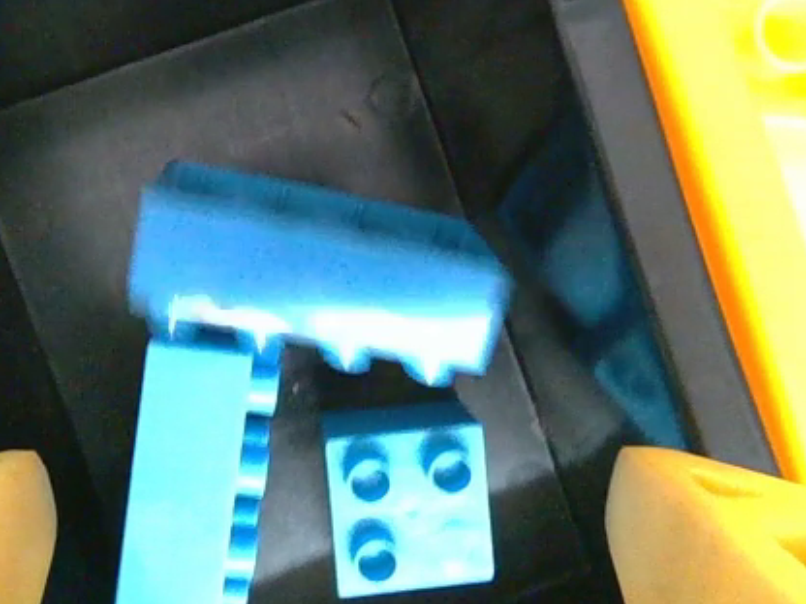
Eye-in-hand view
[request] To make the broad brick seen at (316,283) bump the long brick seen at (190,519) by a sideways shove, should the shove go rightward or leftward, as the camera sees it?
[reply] leftward
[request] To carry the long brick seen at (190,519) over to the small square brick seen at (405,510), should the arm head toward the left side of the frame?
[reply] no
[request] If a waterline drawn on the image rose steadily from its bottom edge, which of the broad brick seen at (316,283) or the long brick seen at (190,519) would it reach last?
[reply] the broad brick
